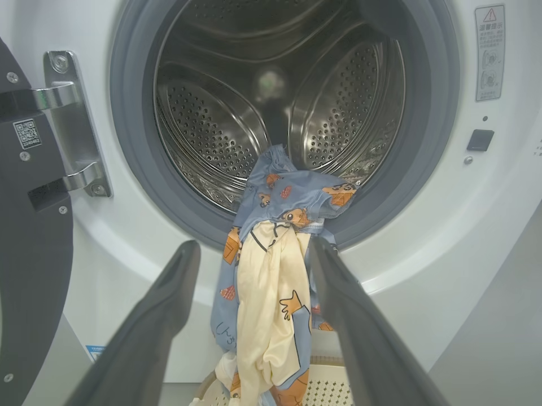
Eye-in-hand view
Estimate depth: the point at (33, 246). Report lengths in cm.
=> 21.4
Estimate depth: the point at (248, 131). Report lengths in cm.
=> 62.8
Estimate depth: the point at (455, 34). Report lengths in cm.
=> 24.1
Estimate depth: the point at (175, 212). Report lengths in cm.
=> 31.1
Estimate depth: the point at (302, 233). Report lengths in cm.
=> 33.9
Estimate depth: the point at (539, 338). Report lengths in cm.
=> 61.1
